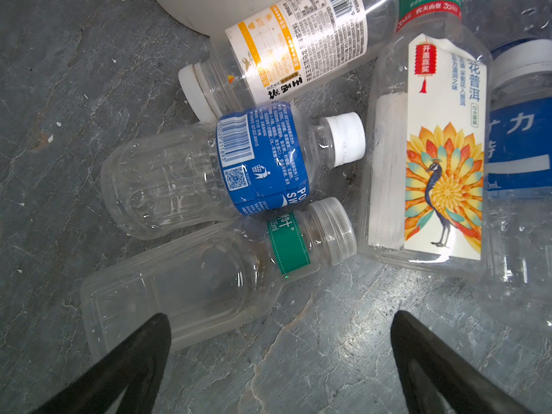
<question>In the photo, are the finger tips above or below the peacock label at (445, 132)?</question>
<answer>Below.</answer>
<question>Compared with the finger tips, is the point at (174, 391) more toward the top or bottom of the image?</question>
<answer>Bottom.</answer>
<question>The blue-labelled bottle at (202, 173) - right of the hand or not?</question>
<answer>No.</answer>
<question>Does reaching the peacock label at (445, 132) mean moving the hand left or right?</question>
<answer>right</answer>
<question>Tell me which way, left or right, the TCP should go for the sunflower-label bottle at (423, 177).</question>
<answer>right</answer>
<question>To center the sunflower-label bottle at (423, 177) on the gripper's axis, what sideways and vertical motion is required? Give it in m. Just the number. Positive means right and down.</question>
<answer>(0.074, -0.043)</answer>
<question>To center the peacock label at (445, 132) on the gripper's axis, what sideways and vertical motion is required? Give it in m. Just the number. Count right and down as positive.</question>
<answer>(0.087, -0.061)</answer>
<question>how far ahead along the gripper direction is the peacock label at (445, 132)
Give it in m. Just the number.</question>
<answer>0.059</answer>
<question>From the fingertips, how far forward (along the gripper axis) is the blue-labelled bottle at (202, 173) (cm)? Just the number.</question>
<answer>6.3</answer>
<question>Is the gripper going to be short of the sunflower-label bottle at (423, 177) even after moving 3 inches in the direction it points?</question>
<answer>No.</answer>
